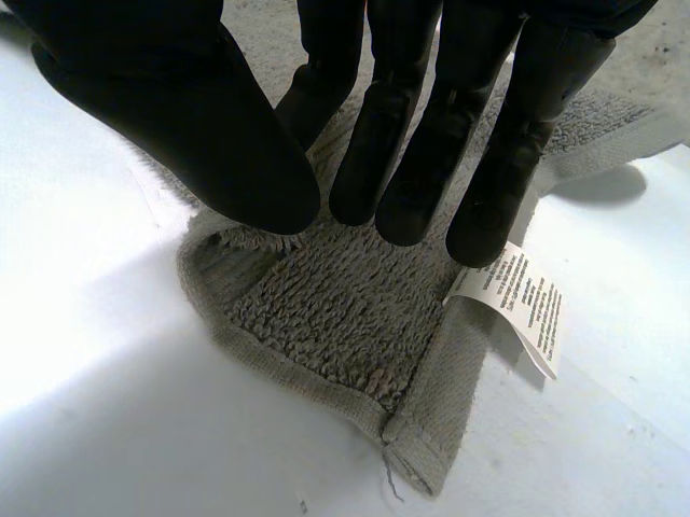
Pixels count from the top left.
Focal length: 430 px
### From where the camera sits, does point (652, 299) lie nearer than the white label @ (528, 307)? Write 1 for yes and 0 for no.
0

### Which has more distance from the camera: point (68, 436) or point (123, 305)?
Point (123, 305).

### What depth does the camera see point (349, 317) at? Measure in millimeters.
119 mm.

### In this picture, how far from the camera is point (139, 228)? Measure in millimeters.
125 mm.

### Point (442, 355) — depth? Measure in millimeters.
121 mm.

### What's the camera's distance to point (611, 463)? Measure in millimeters.
121 mm.

### How far from point (123, 305) is the white label @ (528, 307)? Measure in millimeters.
121 mm.

